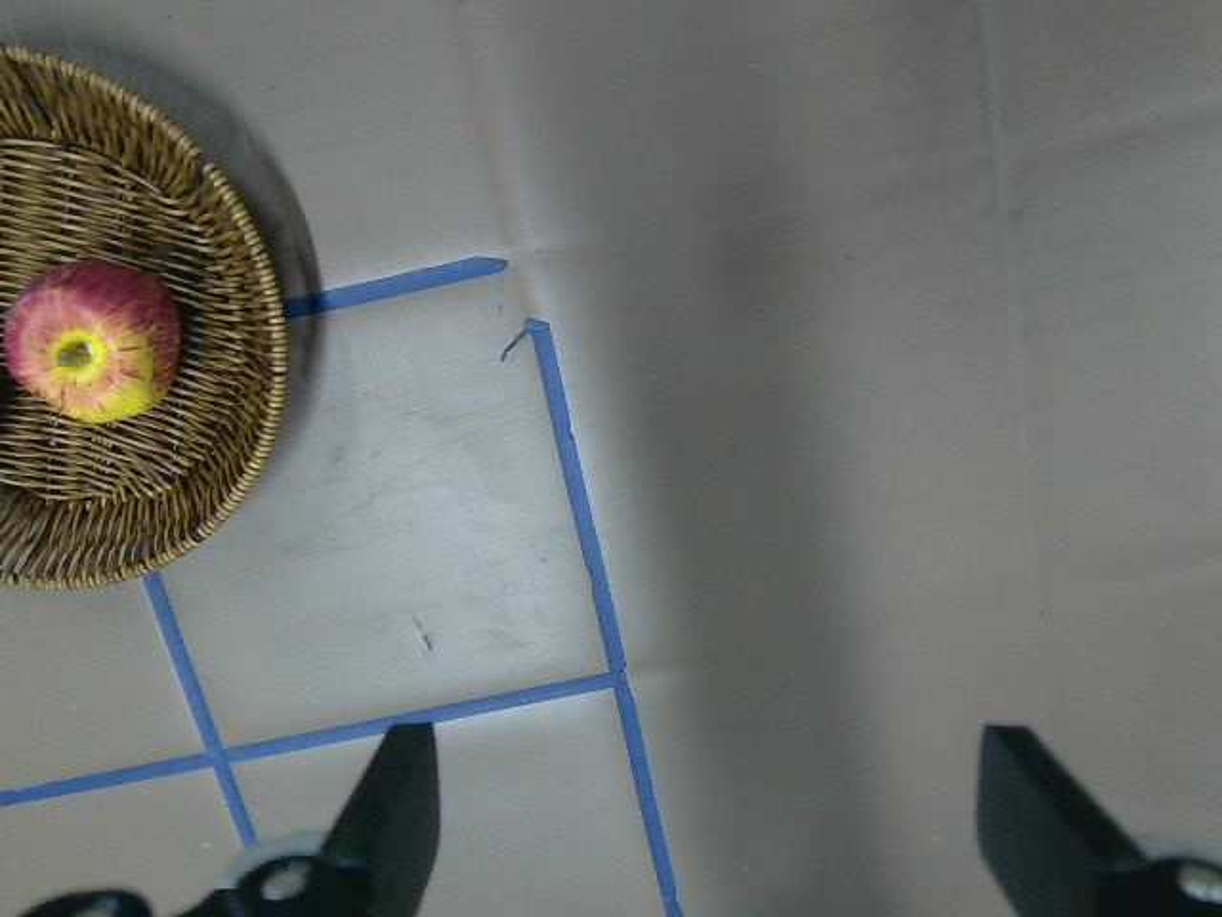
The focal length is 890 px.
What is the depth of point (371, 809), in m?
0.120
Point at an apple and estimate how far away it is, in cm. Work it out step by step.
Location: (90, 329)
Edges: (91, 260), (91, 423)
Span in pixels = 423 - 260 = 163 px
Physical span ~ 7.1 cm
Distance from the camera = focal length * physical span / span in pixels = 890 * 7.1 / 163 = 38.8 cm
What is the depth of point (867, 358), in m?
0.452
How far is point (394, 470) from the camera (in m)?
0.463
